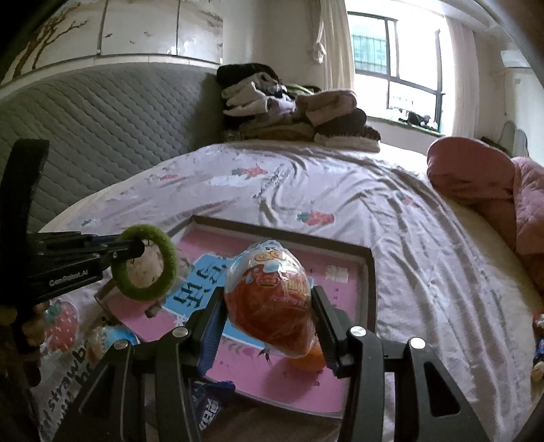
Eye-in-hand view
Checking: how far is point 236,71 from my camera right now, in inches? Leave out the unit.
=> 42.3
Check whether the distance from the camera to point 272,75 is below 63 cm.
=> no
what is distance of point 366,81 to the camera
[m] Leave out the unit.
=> 2.276
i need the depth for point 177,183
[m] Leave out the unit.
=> 0.560
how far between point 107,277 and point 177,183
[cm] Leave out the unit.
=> 37.7
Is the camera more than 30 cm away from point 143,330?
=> no
